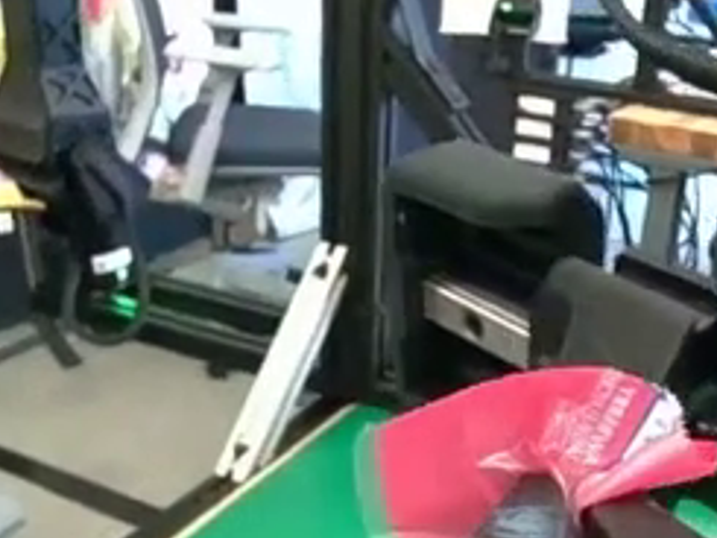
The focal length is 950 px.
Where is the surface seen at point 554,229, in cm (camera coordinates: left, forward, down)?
(-3.7, 17.8, -0.7)

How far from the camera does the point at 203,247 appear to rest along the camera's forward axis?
2849mm

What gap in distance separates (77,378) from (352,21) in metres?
2.040

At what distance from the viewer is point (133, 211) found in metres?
0.781

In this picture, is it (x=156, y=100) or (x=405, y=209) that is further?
(x=156, y=100)

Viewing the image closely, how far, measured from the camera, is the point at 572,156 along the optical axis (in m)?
2.014

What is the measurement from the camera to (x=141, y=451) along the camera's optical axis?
6.950 ft

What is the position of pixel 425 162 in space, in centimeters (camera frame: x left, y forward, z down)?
(-1.3, 18.6, -2.0)

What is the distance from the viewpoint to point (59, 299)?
785 millimetres

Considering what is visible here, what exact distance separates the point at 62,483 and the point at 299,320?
60.80 inches

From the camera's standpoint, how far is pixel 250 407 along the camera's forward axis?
56.7 cm

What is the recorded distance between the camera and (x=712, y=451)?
0.330 ft

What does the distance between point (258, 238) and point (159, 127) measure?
0.428 m

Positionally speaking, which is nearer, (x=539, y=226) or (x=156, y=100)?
(x=539, y=226)

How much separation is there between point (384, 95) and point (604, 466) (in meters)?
0.498

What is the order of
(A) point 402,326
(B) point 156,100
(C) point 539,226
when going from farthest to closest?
(B) point 156,100
(A) point 402,326
(C) point 539,226

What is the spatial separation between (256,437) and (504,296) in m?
0.387

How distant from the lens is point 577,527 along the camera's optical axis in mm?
92

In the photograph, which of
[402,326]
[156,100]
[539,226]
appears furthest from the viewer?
[156,100]

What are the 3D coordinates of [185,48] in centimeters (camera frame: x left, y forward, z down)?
(49.2, 300.6, -64.3)

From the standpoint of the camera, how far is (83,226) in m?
0.752

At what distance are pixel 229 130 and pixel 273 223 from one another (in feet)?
0.990
